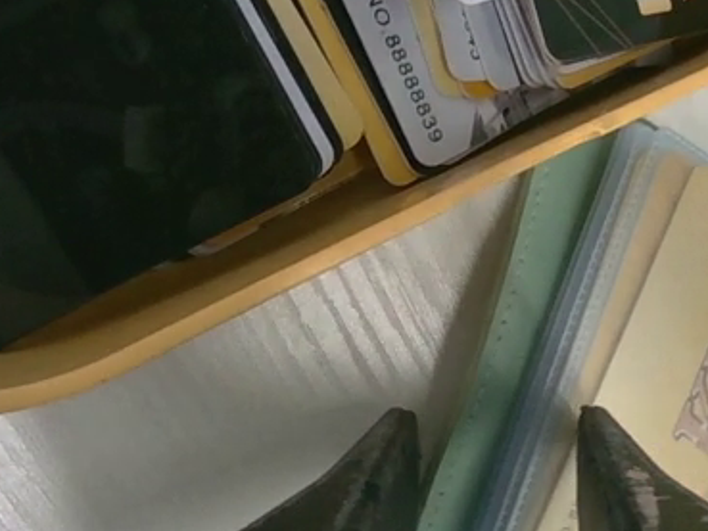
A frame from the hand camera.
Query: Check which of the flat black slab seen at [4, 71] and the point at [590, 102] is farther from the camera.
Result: The point at [590, 102].
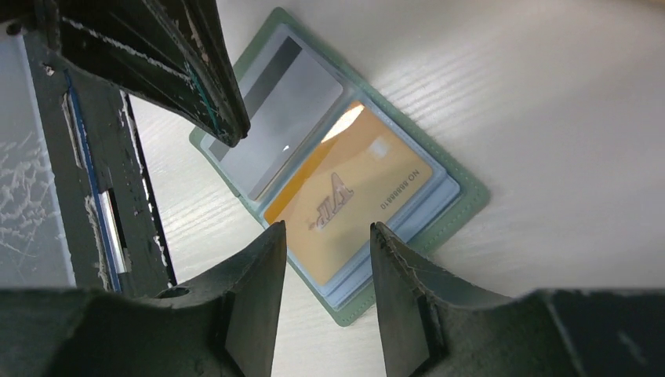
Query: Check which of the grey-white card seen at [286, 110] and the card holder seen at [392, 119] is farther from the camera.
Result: The grey-white card.
